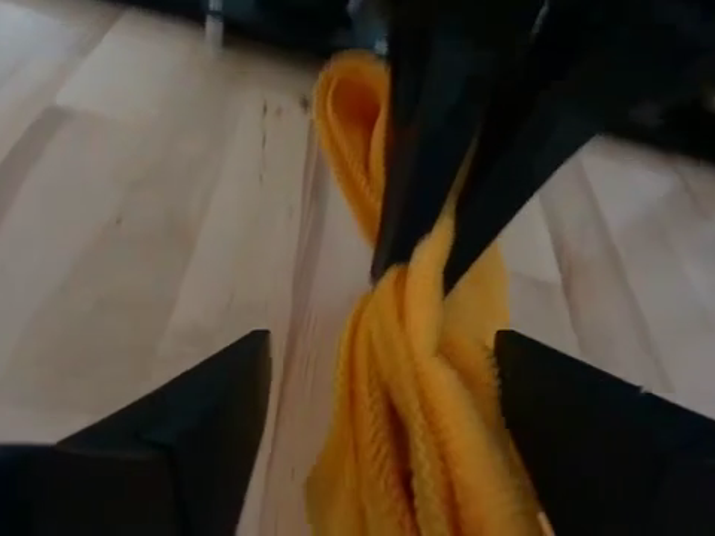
The distance separating the yellow towel seen at (417, 474) from the fingertips is 3 cm.
